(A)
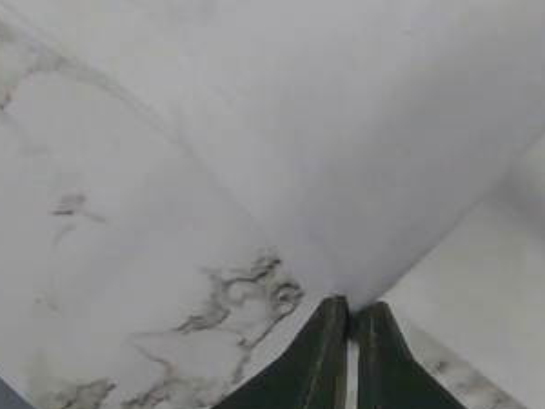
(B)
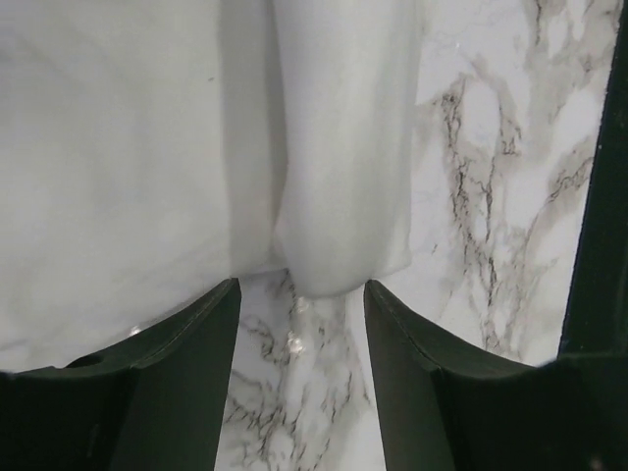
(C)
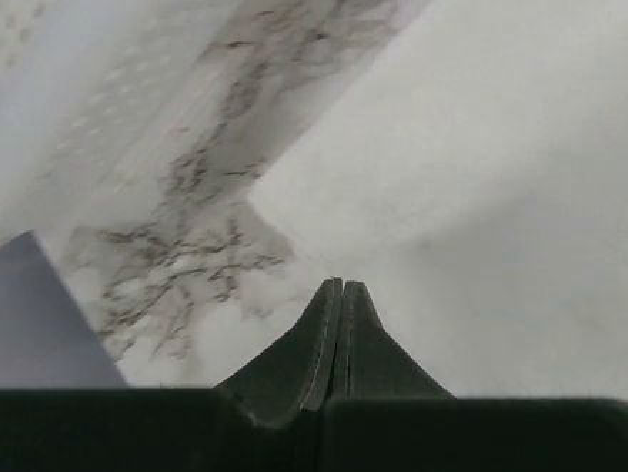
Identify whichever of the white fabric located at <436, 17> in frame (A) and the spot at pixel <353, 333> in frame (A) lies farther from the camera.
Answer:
the white fabric located at <436, 17> in frame (A)
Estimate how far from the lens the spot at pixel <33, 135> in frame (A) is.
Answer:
0.214 meters
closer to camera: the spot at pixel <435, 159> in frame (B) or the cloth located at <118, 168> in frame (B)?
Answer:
the cloth located at <118, 168> in frame (B)
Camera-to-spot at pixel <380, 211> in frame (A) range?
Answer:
0.167 meters
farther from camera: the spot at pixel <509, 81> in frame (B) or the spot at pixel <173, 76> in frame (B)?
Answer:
the spot at pixel <509, 81> in frame (B)
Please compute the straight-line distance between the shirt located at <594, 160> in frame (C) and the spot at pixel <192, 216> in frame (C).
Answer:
0.160 meters
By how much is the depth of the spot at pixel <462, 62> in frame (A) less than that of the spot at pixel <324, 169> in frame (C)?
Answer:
0.062 meters
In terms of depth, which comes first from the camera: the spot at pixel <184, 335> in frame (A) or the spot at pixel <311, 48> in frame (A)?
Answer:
the spot at pixel <311, 48> in frame (A)
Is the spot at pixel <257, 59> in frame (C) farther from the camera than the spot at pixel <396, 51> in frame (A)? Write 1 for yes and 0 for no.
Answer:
1
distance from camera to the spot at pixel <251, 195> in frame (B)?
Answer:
0.173 meters
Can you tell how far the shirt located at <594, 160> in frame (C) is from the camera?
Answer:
0.163 meters
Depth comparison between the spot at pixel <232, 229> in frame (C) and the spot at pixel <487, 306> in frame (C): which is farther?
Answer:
the spot at pixel <232, 229> in frame (C)
